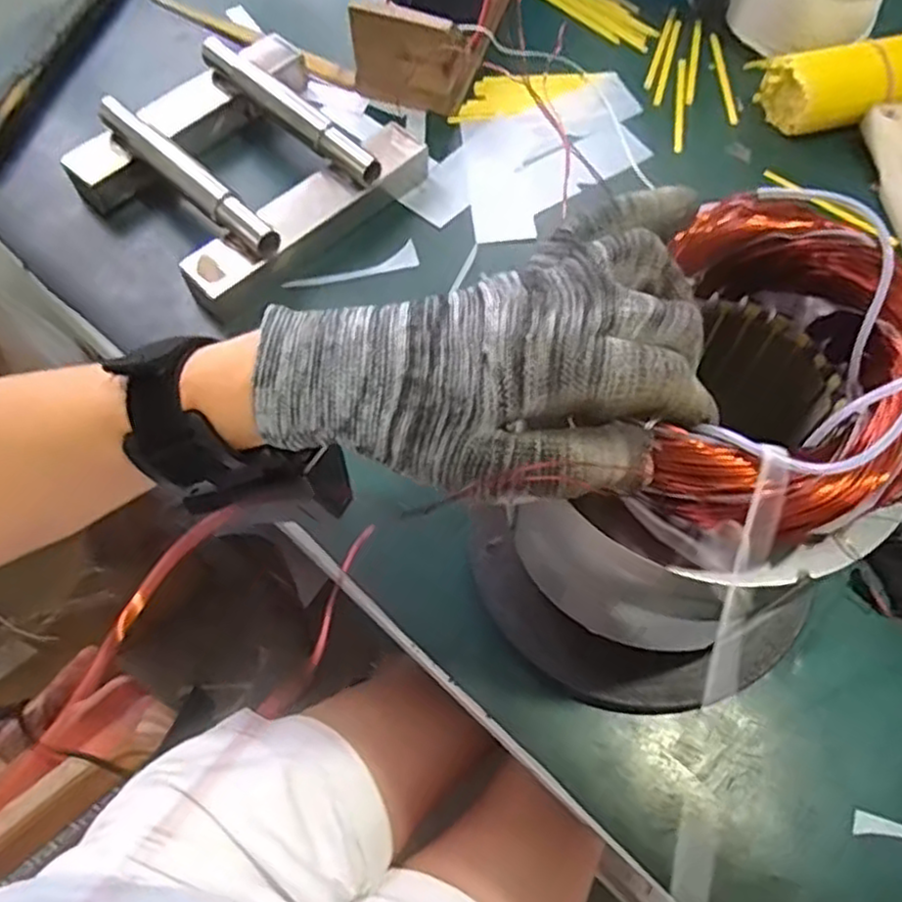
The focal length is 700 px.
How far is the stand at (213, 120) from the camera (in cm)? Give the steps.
Endpoints: (196, 303), (406, 130)
Physical size ≈ 19.4 cm
Size in pixels = √((406 − 196)² + (303 − 130)²) = 272 px
Depth = focal length × physical size ÷ size in pixels = 700 × 19.4 ÷ 272 = 49.9 cm
